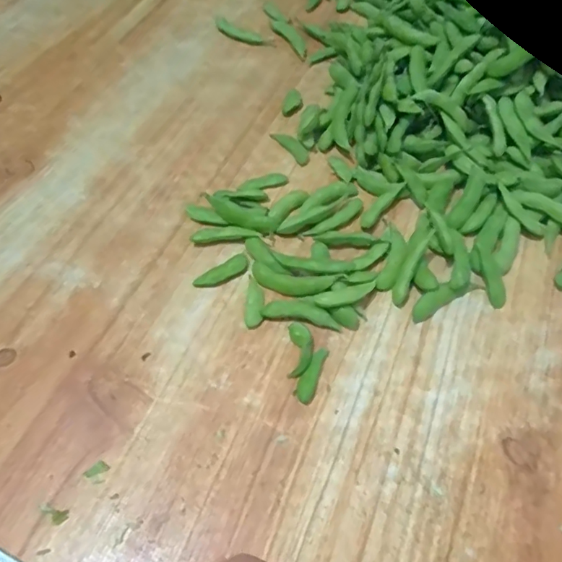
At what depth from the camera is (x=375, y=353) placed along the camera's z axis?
305 millimetres

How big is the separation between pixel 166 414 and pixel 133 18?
41.0cm

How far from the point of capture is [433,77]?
1.269 feet

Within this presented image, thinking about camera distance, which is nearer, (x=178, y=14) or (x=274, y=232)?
(x=274, y=232)

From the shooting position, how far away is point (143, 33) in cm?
48.4

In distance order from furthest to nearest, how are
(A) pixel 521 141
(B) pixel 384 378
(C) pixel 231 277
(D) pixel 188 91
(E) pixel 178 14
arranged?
(E) pixel 178 14, (D) pixel 188 91, (A) pixel 521 141, (C) pixel 231 277, (B) pixel 384 378

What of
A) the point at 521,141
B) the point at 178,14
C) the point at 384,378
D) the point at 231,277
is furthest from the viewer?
the point at 178,14

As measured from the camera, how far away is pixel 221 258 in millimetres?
343

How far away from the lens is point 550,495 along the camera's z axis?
258mm

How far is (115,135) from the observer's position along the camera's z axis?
405mm

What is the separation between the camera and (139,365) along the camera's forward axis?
301 millimetres

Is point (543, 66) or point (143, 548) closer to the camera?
point (143, 548)

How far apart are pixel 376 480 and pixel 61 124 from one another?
1.179 ft

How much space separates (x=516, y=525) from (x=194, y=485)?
164mm

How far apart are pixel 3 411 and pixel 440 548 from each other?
245 millimetres

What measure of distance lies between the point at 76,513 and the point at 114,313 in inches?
4.65

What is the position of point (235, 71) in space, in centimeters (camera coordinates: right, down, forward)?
(-4.1, -19.1, 45.8)

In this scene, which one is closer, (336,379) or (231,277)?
(336,379)

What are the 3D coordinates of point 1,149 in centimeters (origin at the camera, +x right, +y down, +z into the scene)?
(-22.2, -10.5, 39.7)

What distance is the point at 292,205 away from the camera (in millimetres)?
364

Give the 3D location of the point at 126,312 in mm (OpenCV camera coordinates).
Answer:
(-99, 20, 321)

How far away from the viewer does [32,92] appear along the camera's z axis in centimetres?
43.3

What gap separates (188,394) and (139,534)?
0.246 feet
